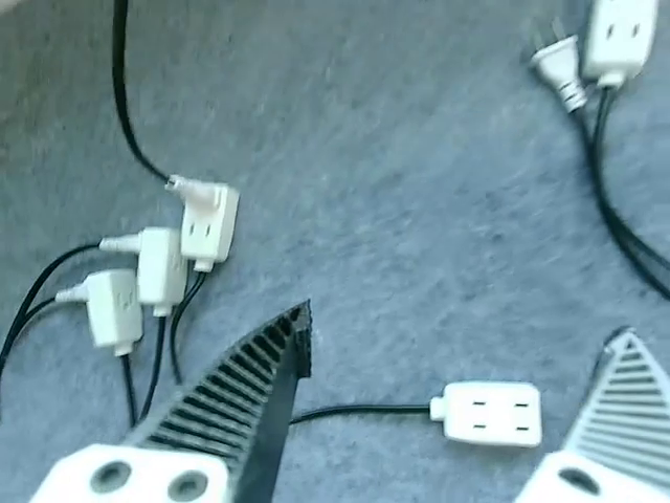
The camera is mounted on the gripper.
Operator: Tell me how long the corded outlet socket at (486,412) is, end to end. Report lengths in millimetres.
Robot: 57 mm
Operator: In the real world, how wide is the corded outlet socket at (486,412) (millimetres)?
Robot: 32 mm
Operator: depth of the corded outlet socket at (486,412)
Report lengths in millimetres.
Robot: 251 mm
